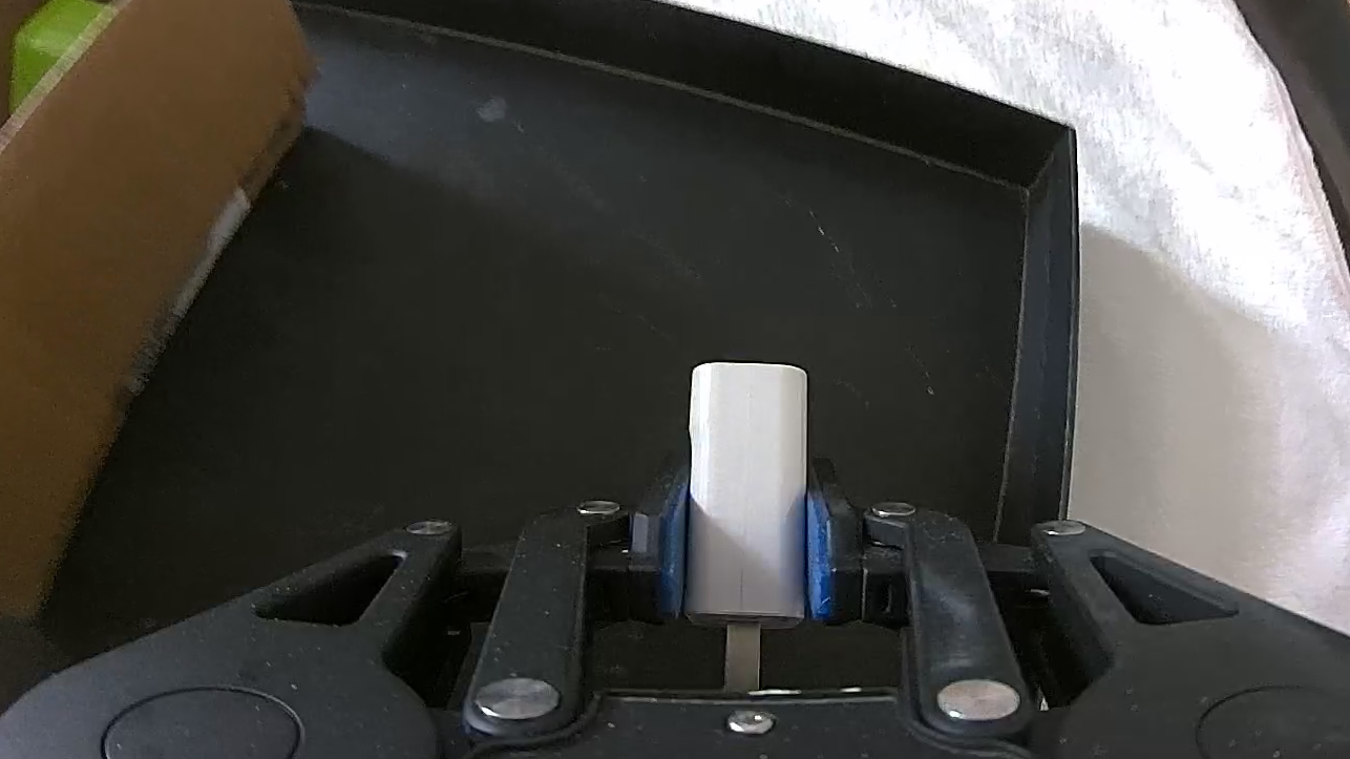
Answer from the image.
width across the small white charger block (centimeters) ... 1.7
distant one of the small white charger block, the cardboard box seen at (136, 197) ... cardboard box
